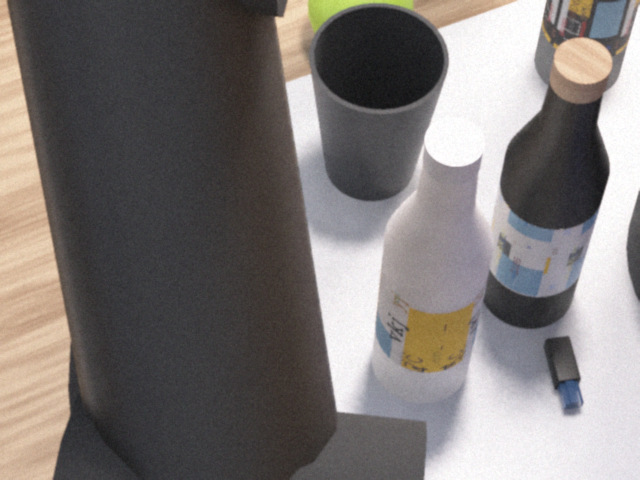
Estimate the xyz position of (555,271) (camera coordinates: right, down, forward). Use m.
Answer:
(0.139, 0.019, 1.008)

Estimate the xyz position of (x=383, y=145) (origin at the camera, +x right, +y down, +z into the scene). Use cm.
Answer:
(3.9, -5.8, 104.6)

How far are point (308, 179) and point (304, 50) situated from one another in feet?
0.353

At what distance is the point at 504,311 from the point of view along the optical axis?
105.7 centimetres

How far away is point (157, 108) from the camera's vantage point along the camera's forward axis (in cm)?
46.3

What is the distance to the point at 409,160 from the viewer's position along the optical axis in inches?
42.52

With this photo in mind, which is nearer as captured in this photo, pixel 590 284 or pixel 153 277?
pixel 153 277

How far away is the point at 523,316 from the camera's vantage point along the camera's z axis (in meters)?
1.053

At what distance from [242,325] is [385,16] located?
607 mm

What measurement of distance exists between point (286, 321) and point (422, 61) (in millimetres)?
602

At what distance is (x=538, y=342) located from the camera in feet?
3.479

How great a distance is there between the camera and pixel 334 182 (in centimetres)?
111.3

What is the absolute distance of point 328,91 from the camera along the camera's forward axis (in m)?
1.018

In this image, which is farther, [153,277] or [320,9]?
[320,9]

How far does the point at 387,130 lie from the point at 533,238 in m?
0.116

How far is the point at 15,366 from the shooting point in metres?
1.043

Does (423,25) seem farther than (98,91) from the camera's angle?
Yes
